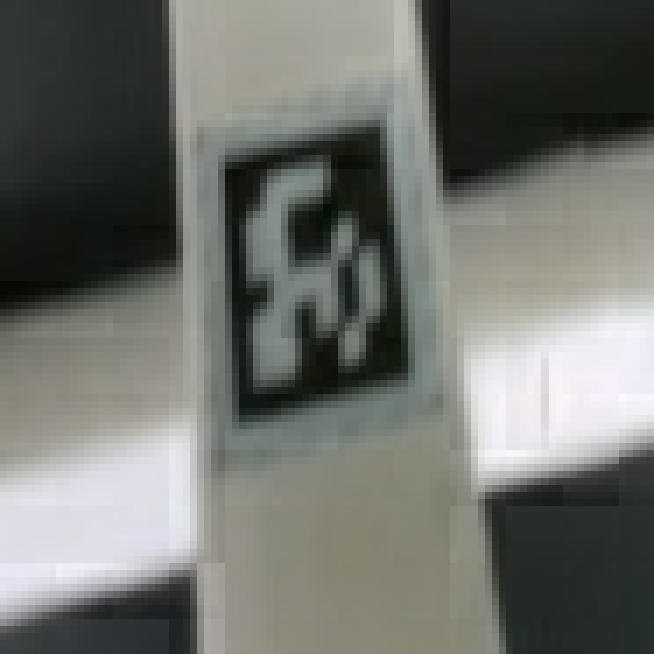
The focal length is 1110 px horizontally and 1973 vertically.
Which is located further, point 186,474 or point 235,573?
point 186,474

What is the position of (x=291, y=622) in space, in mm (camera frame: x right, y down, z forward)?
(-4, 17, 118)

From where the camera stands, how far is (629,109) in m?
0.24

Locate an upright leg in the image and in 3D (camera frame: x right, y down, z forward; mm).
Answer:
(312, 158), at (-2, -11, 133)

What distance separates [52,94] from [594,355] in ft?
0.38

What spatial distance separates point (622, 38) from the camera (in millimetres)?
236

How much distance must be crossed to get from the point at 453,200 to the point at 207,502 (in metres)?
0.13

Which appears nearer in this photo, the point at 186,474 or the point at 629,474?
the point at 186,474

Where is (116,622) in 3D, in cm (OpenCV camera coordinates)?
(-5.3, 4.2, 28.2)

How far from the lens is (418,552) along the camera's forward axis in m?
0.12

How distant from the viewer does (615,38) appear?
23.6 centimetres

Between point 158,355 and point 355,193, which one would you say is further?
point 158,355

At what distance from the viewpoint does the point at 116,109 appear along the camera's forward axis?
23.4 centimetres

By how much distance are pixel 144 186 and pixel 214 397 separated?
120mm

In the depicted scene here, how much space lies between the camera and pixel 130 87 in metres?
0.23

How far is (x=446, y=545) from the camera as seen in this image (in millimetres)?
119

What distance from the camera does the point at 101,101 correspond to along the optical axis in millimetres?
233
